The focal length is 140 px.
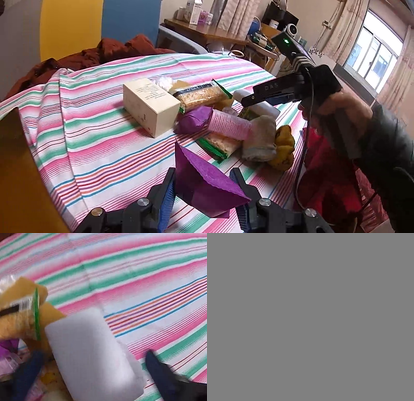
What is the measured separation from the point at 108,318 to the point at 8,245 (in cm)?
32.3

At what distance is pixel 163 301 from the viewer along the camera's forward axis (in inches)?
7.72

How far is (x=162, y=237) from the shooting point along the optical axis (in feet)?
0.82

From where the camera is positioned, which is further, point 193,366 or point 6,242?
point 6,242

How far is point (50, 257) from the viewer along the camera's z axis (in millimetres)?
229

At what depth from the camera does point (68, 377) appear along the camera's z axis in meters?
0.10

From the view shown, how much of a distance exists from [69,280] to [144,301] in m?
0.12

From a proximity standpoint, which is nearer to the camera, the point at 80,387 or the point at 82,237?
the point at 80,387

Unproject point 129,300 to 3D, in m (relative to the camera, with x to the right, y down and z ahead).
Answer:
(0.039, -0.025, 0.198)

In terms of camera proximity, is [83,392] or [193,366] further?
[193,366]

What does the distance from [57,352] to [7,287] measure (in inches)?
6.09

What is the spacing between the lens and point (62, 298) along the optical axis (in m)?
0.20

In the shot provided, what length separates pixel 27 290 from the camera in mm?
175

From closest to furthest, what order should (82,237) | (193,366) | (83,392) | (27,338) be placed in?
1. (83,392)
2. (27,338)
3. (193,366)
4. (82,237)

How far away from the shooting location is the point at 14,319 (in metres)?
0.13

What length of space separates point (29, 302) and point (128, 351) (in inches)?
4.77

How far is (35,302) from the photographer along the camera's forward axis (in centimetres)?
13.7

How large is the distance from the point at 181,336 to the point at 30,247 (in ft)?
1.12

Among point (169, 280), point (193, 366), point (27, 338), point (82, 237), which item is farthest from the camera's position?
point (82, 237)

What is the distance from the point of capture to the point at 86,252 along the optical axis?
0.756ft

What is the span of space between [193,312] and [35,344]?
236 mm

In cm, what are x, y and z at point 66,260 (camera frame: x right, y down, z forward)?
(-6.8, -10.4, 22.5)

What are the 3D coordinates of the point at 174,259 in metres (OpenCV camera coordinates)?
(0.145, -0.114, 0.227)
